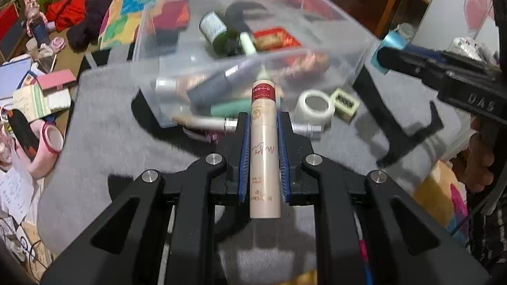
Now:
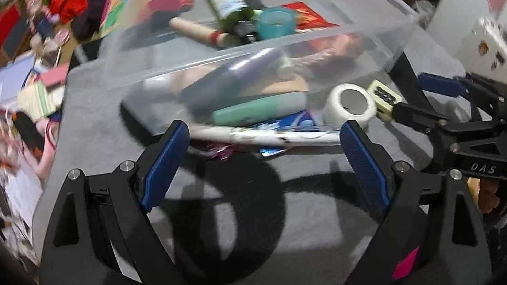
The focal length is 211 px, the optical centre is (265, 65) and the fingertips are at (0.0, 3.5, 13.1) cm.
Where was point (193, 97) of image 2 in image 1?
[196, 95]
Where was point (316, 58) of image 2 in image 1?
[290, 71]
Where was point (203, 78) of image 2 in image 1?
[202, 81]
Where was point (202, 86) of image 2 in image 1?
[202, 87]
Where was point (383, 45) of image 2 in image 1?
[347, 62]
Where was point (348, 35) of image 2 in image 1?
[316, 54]
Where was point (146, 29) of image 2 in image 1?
[153, 42]
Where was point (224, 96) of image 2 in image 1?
[219, 95]
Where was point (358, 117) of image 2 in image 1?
[319, 116]
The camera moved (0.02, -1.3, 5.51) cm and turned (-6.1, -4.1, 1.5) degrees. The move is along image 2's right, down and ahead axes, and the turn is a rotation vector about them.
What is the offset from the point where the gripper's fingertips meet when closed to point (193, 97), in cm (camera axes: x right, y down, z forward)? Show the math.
Match in image 1: (196, 95)
Lens distortion: small
Corrected for the turn = (196, 95) rotated by (6.1, 4.1, -1.5) degrees = (213, 74)
Shift in y = 74 − 97 = -23 px
Pixels from centre = 74 − 65 = 9 px
Depth = (focal length × move down − pixels from centre × move ahead) ÷ shift = (211 × (-1.3) − 9 × 5.51) ÷ (-23) = (-274.3 − 49.59) ÷ (-23) = -323.89 ÷ (-23) = 14.1 cm
Right of the camera ≈ -5.0 cm
Down from the camera ≈ 2.2 cm
From the fingertips = (right, down, depth) − fingertips = (-5.0, 2.2, 14.1) − (0.0, 3.5, 13.1) = (-5.0, -1.3, 1.0) cm
Would closing now pinch that exact spot? maybe
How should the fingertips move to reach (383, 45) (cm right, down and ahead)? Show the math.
Match in image 1: (347, 62)
Lens distortion: too large to triangulate
Depth ≈ 17.1 cm
Right of the camera ≈ 10.8 cm
Down from the camera ≈ -1.9 cm
From the fingertips = (right, down, depth) − fingertips = (10.8, -1.9, 17.1) − (0.0, 3.5, 13.1) = (10.8, -5.4, 4.0) cm
Would closing now pinch that exact spot? no
